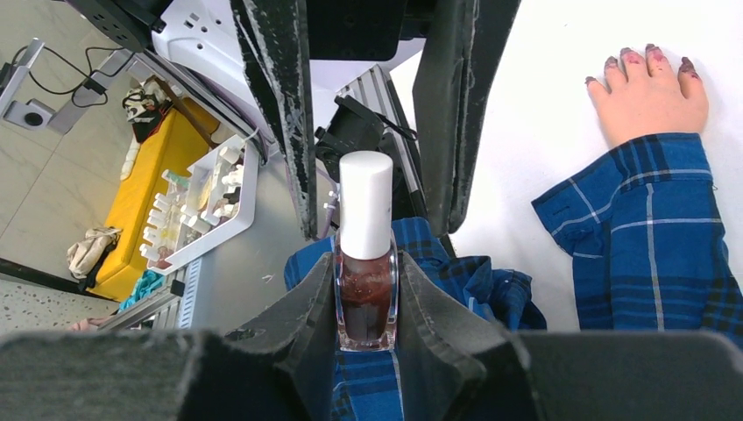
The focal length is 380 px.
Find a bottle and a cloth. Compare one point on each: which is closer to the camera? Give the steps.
Bottle: at (364, 249), depth ≈ 11.6 cm
Cloth: at (493, 291), depth ≈ 28.6 cm
Depths: 11.6 < 28.6
Answer: bottle
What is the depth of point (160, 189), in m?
2.429
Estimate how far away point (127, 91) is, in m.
2.996
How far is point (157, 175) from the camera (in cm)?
244.7
